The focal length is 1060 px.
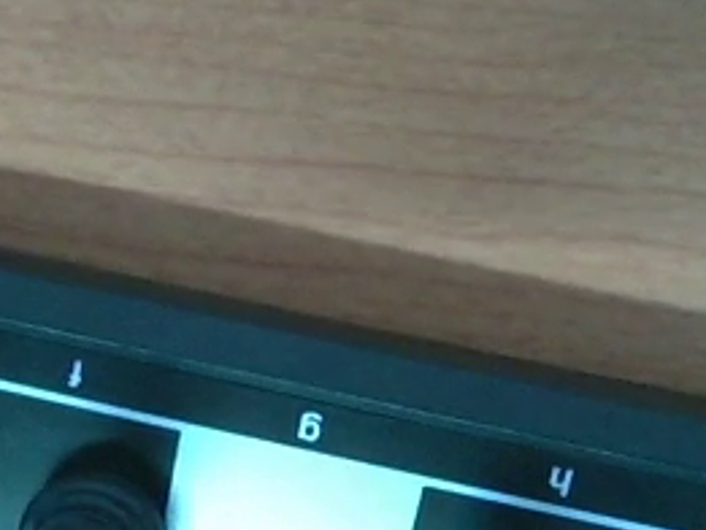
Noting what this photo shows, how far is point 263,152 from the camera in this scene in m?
0.146

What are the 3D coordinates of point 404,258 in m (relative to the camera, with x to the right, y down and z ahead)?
(0.007, -0.001, 0.148)

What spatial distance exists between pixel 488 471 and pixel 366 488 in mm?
15

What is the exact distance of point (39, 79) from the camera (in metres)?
0.145

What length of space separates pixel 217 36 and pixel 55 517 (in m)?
0.067

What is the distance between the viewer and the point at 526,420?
135 millimetres

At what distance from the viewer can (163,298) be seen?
0.137 meters

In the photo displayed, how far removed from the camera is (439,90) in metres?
0.145

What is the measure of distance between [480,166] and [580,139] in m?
0.013

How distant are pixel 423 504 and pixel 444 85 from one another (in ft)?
0.180

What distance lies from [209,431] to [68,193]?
4.0cm

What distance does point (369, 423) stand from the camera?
13.5cm

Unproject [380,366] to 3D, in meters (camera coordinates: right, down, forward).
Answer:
(0.003, 0.013, 0.135)

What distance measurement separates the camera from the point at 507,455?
136mm

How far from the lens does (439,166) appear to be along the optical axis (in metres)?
0.146

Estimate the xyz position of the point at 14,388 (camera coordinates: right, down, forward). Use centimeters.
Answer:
(-4.5, 1.6, 13.5)

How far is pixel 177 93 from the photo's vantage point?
5.71 inches

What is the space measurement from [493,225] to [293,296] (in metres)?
0.029
